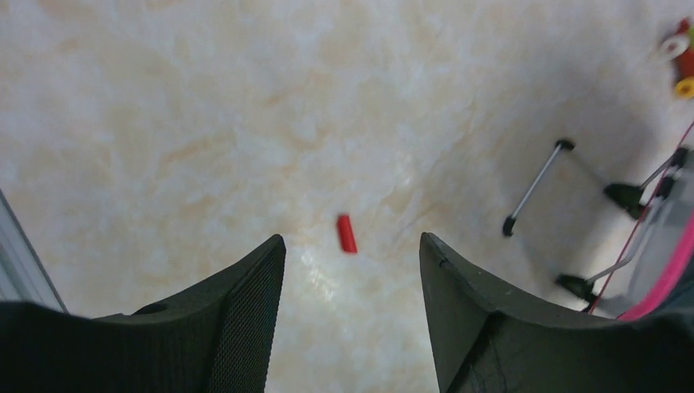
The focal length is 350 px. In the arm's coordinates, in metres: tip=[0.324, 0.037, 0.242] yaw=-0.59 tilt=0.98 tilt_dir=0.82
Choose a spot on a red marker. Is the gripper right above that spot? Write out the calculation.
Red marker: pixel (348, 241)
Where the gripper would land: (302, 233)
Error right in the picture ≈ 0.048 m
Error up in the picture ≈ -0.009 m
Picture right, in the arm's axes = (cos(yaw), sin(yaw)) = (cos(-0.59), sin(-0.59)) = (0.831, -0.556)
Picture up, in the arm's axes = (-sin(yaw), cos(yaw)) = (0.556, 0.831)
Move = error right * picture right + error up * picture up = 0.048 * (0.831, -0.556) + (-0.009) * (0.556, 0.831) = (0.035, -0.034) m
Target = tip + move = (0.324, 0.037) + (0.035, -0.034) = (0.359, 0.003) m
Distance to move = sqrt(0.035^2 + (-0.034)^2) = 0.049 m
Lined up (within 0.02 m)? 0.049 >= 0.02, so no
